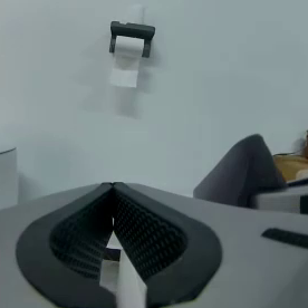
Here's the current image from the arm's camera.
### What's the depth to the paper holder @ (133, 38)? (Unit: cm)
It's roughly 48.3 centimeters from the lens.

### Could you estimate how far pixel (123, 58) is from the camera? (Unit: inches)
The camera is 21.5 inches from pixel (123, 58).

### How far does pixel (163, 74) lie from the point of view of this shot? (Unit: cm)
Pixel (163, 74) sits about 63.3 centimeters away.

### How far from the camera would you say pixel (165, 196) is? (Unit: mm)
Roughly 104 millimeters.

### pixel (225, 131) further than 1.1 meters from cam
no

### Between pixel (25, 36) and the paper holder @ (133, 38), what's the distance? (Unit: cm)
Estimated: 49.8 centimeters.

